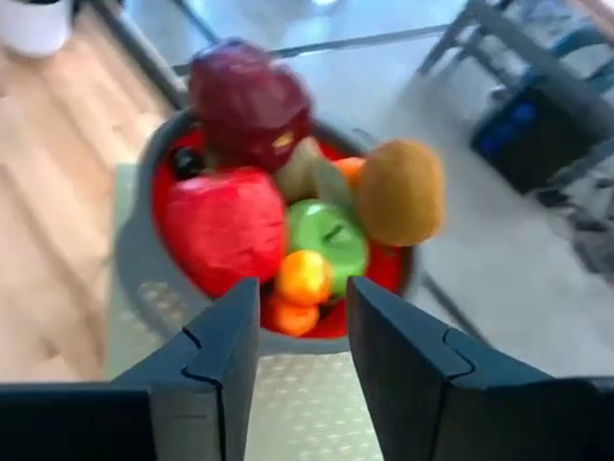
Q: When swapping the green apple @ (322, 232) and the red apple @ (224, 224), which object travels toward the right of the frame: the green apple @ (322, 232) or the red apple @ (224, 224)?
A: the red apple
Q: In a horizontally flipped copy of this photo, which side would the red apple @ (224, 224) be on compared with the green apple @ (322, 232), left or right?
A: right
